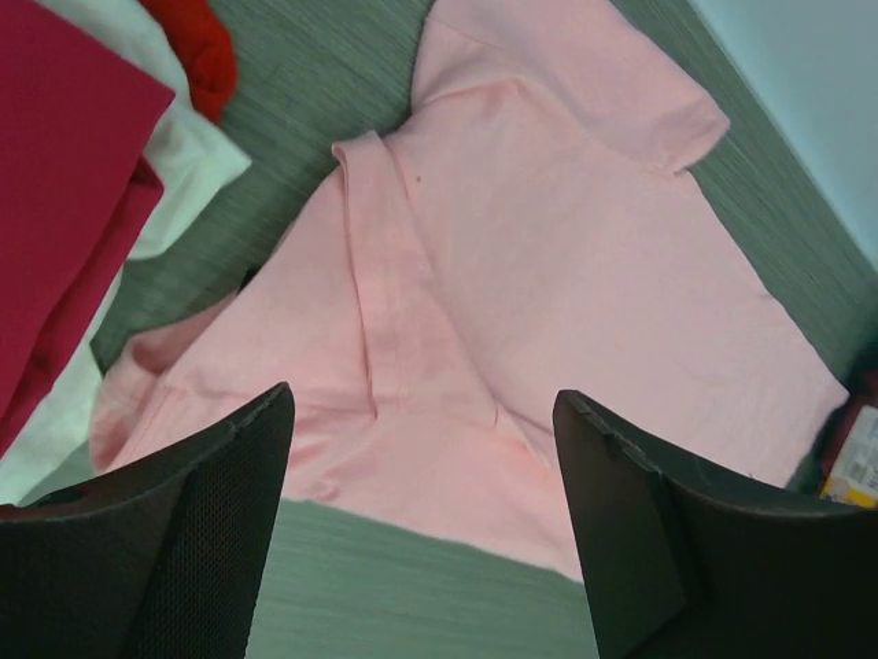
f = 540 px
the pink cloth located at (508,253) lateral displacement from the jaws (metres; count right as positive) ... 0.048
jaw tips to the pink cloth located at (508,253) forward along the gripper's axis (metres) ... 0.176
